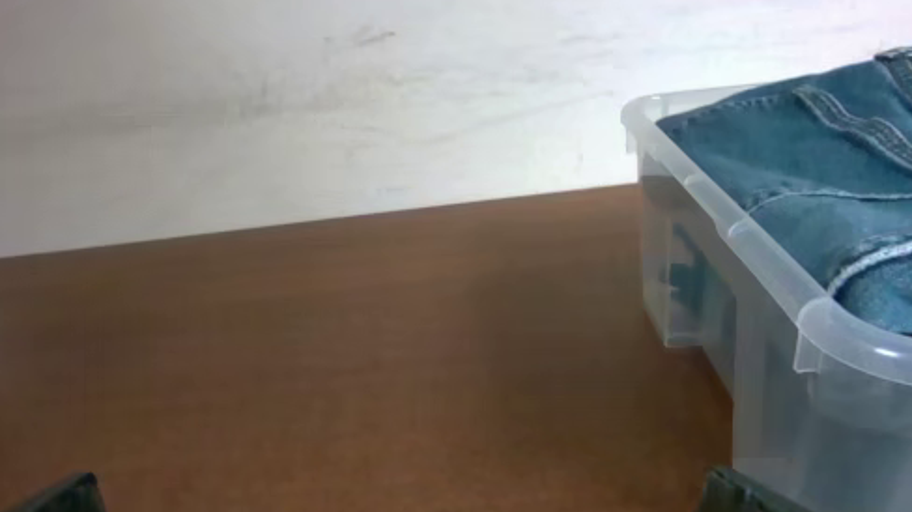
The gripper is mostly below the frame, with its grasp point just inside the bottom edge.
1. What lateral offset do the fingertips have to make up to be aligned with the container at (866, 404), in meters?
0.140 meters right, approximately.
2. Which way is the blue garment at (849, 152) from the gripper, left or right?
Easy: right.
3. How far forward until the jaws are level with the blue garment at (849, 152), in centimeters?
Around 21.2 centimeters to go.
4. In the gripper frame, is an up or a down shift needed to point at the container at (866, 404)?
Shift down.
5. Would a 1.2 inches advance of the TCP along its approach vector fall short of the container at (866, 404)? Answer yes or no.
Yes.
